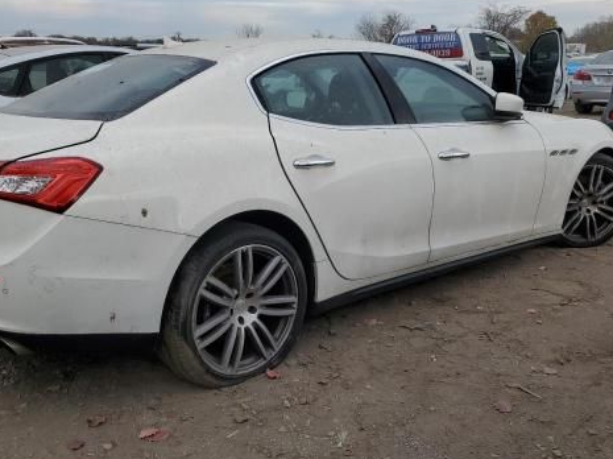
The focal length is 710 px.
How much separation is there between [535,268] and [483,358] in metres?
1.53

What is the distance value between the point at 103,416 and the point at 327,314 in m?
1.49

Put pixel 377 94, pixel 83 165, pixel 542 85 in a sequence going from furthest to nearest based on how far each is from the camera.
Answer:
1. pixel 542 85
2. pixel 377 94
3. pixel 83 165

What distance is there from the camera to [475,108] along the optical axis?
171 inches

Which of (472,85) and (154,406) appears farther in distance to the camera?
(472,85)

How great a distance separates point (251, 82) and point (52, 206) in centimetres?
116

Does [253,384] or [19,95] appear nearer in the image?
[253,384]

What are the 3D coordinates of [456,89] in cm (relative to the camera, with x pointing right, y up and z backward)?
(90, 84, -432)

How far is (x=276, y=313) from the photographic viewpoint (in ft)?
10.8

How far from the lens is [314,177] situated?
332 cm

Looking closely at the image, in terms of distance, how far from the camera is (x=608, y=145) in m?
5.20

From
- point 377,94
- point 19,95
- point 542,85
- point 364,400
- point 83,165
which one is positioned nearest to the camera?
point 83,165

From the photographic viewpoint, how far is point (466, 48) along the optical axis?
1280 centimetres

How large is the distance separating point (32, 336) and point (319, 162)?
147 centimetres

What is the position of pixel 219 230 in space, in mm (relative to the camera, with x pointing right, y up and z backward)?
(-371, -3, -3027)

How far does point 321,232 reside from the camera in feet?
11.1

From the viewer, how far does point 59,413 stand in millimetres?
2986

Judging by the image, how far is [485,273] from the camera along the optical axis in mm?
4777

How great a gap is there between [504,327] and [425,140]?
1.09 m

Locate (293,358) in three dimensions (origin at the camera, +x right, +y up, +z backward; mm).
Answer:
(-66, -625, -3510)

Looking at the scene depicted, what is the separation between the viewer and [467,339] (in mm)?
3766

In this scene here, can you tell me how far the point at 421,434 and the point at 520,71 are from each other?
11869 millimetres

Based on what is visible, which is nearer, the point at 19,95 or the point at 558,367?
the point at 558,367
